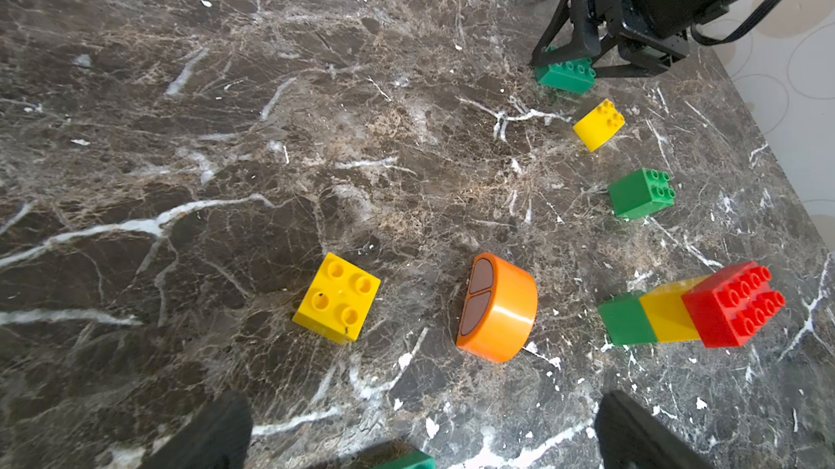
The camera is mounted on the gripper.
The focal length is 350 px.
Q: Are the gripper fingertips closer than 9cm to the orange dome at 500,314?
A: No.
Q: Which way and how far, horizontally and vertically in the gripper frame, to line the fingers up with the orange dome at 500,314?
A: Right: 4.8cm; down: 5.8cm.
